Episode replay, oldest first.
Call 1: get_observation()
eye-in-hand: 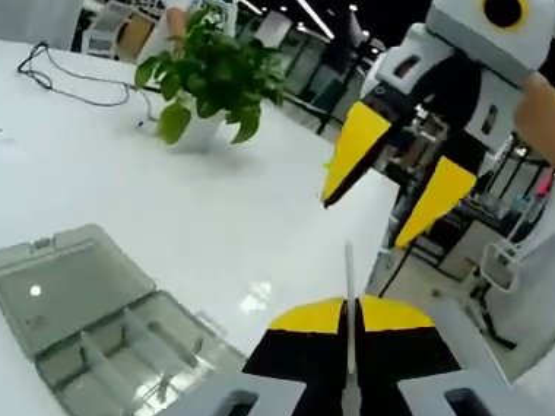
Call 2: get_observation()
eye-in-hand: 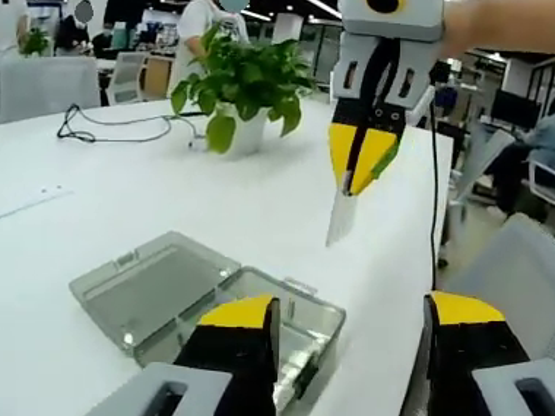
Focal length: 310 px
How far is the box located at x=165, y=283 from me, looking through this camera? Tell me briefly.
It's roughly 0.302 m from the lens.

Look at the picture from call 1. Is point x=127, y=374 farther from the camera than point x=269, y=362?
Yes

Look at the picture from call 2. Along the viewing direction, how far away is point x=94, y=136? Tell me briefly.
Looks like 0.709 m.

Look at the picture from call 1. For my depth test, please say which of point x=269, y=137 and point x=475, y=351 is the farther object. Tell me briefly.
Point x=269, y=137 sits farther back.

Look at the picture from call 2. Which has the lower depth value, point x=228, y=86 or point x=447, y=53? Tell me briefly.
Point x=447, y=53 is closer to the camera.

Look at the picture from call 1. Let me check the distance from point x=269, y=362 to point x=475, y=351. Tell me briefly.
roughly 0.256 m

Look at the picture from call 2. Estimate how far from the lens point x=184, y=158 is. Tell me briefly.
That's 0.677 m.

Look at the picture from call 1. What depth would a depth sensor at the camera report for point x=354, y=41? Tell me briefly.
Estimated at 1.855 m.

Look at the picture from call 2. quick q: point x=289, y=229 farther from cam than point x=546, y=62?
No

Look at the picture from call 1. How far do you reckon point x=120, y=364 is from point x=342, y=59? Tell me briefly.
I'd say 2.285 m.

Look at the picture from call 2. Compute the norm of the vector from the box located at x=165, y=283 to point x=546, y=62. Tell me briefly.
approx 6.315 m

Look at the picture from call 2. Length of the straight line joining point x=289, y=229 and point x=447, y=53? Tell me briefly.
My estimate is 0.338 m.

